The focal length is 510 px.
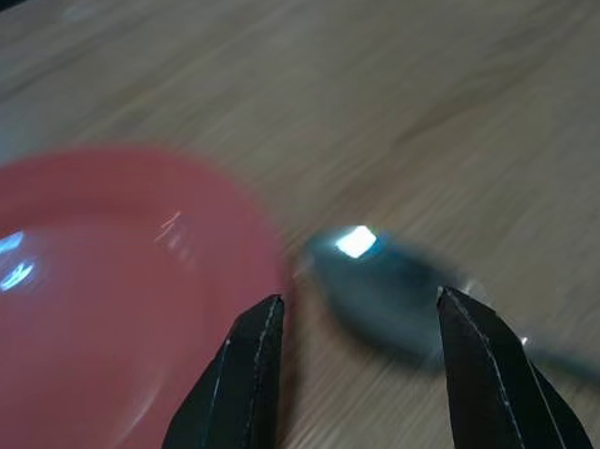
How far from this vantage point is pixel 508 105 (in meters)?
0.248

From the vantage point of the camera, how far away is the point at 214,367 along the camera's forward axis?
80mm

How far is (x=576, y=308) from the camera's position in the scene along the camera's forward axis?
0.539 ft

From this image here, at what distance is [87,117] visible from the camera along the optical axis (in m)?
0.337

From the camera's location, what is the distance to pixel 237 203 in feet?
0.699

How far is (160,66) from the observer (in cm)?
36.8

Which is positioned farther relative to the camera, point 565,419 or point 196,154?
point 196,154

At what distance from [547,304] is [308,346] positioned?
81 mm

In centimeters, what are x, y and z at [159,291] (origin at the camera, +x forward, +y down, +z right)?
(19.6, 2.5, -5.3)

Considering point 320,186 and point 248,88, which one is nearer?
point 320,186

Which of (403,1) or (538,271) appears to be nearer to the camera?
(538,271)

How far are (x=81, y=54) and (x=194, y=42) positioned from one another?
0.326 feet

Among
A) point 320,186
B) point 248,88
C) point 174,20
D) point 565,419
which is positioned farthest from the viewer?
point 174,20

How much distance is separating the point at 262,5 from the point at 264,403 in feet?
1.288

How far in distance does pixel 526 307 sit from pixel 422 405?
0.052 m

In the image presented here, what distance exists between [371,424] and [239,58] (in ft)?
0.896

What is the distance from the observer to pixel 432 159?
9.02 inches

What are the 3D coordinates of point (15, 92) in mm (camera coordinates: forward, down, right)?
(393, -98, -211)

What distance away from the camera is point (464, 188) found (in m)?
0.211

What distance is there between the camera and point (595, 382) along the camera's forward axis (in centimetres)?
14.5

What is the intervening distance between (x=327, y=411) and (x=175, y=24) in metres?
0.362

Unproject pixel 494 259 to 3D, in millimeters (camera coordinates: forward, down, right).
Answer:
(185, 13, 71)

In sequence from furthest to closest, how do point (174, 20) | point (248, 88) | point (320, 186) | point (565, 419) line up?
1. point (174, 20)
2. point (248, 88)
3. point (320, 186)
4. point (565, 419)
